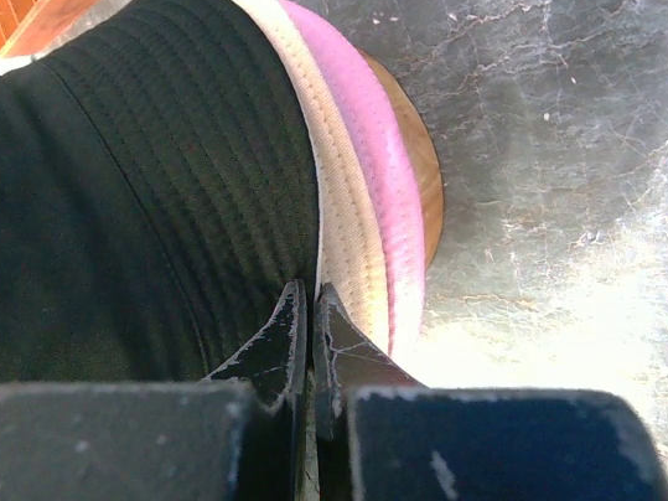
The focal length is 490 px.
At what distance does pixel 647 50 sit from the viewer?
0.502 ft

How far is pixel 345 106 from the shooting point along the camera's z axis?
0.14 metres

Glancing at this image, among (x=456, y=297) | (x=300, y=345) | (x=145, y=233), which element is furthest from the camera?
(x=456, y=297)

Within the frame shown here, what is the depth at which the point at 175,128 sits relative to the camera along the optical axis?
0.428ft

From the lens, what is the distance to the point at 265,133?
0.439 feet

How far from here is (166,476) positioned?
3.0 centimetres

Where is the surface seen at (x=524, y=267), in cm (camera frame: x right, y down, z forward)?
(8.5, 0.7, 21.8)

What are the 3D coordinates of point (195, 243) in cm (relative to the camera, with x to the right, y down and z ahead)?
(-3.7, -0.2, 12.8)

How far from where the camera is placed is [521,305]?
228 millimetres

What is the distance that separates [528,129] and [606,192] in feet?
0.12

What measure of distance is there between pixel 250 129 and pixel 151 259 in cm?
4.4

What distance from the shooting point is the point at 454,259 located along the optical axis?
0.806ft

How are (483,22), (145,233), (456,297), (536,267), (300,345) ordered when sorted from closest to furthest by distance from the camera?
(300,345) < (145,233) < (483,22) < (536,267) < (456,297)

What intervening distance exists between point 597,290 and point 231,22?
17.0cm

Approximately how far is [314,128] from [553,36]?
9.9 cm

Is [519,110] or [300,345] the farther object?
[519,110]

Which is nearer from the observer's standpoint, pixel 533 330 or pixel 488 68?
pixel 488 68

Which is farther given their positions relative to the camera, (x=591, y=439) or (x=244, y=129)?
(x=244, y=129)

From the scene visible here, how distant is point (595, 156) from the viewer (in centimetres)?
17.7

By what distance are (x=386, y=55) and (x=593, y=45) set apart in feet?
0.30

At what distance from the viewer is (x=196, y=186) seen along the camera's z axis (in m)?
0.13

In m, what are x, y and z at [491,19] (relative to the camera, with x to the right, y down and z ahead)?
(0.060, -0.088, 0.184)

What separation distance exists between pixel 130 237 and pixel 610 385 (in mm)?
202
